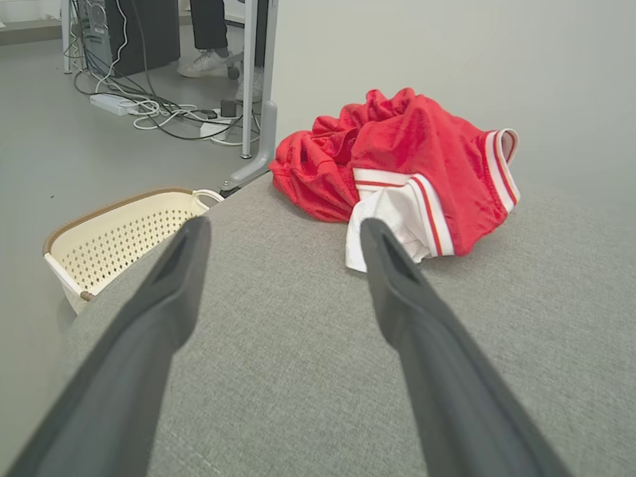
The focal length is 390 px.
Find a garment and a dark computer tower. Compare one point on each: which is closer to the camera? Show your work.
Garment: at (396, 163), depth ≈ 33.4 cm
Dark computer tower: at (104, 27), depth ≈ 175.4 cm
Compare the depths: 33.4 < 175.4
Answer: garment
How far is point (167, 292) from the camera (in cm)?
7.8
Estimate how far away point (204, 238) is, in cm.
9.6
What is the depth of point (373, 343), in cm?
26.0
